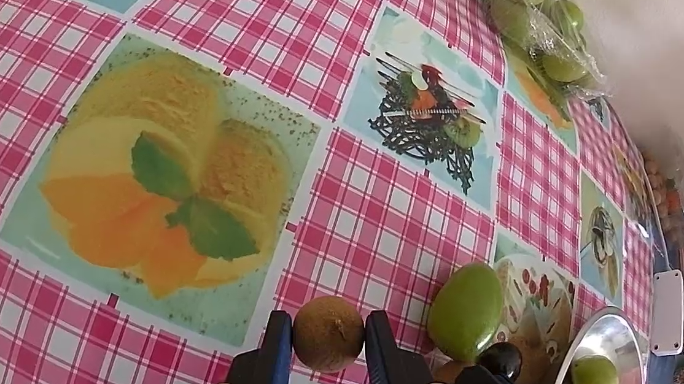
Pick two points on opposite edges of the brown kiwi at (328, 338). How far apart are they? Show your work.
Real size ≈ 2.6 cm
Opposite edges: (328, 295), (328, 373)
Apparent size = 373 - 295 = 78 px
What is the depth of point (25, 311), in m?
0.111
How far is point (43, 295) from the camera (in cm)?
11.6
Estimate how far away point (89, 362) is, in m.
0.119
